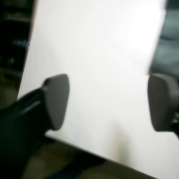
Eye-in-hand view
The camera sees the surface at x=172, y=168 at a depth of 172mm.
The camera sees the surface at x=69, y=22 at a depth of 243mm.
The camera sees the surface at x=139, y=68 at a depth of 195mm.
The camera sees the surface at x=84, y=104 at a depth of 227mm.
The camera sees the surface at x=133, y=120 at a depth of 196mm.
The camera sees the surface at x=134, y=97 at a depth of 197mm.
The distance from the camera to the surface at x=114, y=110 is 207mm.
